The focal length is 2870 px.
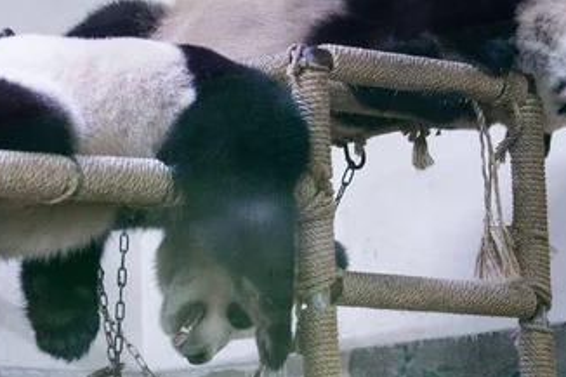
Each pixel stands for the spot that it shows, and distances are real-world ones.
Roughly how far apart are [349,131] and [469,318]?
3.20 ft

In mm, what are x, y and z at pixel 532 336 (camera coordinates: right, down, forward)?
(482, 286, 5564)

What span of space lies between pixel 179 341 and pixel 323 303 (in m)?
1.08

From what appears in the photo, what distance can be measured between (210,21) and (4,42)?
1075mm

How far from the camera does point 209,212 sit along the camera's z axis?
505 cm

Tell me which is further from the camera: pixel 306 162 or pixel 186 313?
pixel 186 313

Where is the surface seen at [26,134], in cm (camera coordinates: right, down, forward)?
(-43, -9, 485)

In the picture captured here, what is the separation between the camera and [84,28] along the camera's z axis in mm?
6855

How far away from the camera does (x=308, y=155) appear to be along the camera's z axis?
16.3 ft

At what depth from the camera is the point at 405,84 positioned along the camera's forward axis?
17.4 ft

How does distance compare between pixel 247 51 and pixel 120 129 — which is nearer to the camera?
pixel 120 129

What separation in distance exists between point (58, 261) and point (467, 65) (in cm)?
96

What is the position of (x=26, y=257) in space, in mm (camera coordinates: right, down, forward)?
(-513, 139, 5732)

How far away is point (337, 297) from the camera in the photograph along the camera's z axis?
195 inches

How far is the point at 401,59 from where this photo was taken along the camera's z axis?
17.3 ft

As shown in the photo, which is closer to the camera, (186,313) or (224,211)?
(224,211)

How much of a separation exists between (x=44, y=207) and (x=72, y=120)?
333mm

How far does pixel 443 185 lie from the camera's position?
24.5 feet

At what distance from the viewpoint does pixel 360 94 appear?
18.8 feet

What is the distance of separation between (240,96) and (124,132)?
34 centimetres

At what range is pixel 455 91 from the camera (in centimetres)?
554
